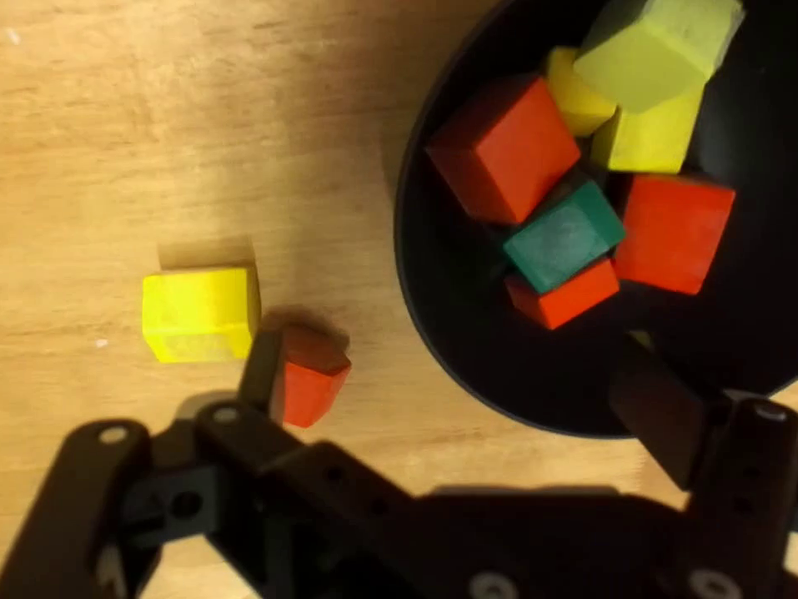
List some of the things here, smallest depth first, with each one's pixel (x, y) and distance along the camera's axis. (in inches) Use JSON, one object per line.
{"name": "red block", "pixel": [500, 154], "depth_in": 7.9}
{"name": "green block", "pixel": [576, 225], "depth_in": 8.3}
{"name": "yellow block", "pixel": [584, 110], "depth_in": 8.5}
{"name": "red block", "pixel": [675, 226], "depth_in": 8.6}
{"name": "yellow block", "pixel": [657, 139], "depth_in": 8.7}
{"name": "yellow block", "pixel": [202, 314], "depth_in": 9.1}
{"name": "red block", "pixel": [597, 283], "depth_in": 9.2}
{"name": "red block", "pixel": [316, 367], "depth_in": 9.7}

